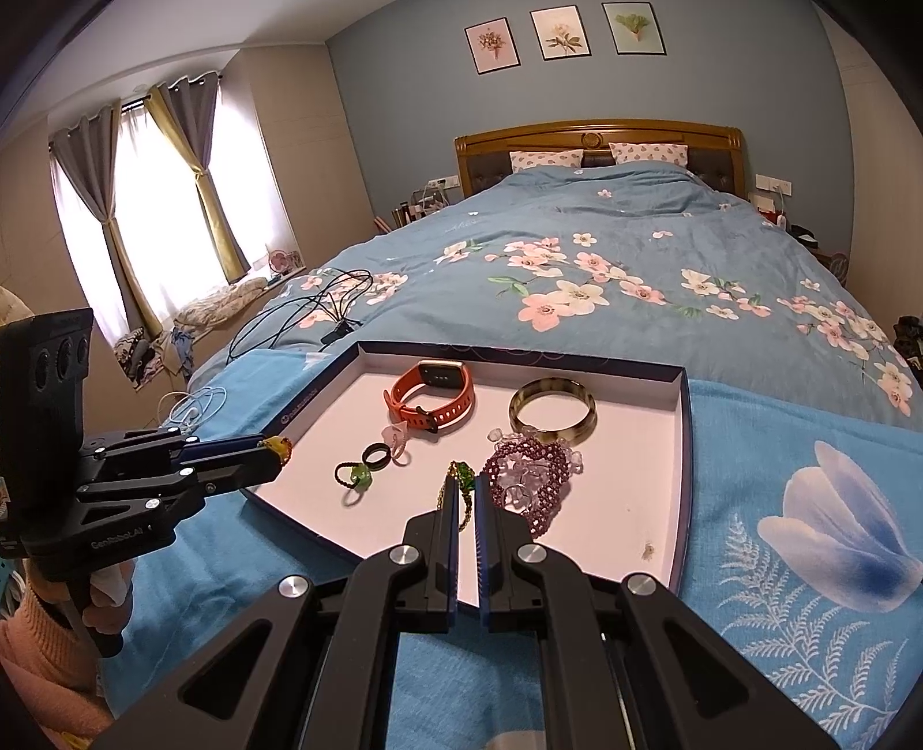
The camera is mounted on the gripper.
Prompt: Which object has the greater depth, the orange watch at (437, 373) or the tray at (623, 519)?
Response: the orange watch

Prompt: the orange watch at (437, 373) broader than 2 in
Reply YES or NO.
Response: YES

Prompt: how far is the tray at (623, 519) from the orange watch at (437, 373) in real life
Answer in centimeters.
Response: about 18.3 cm

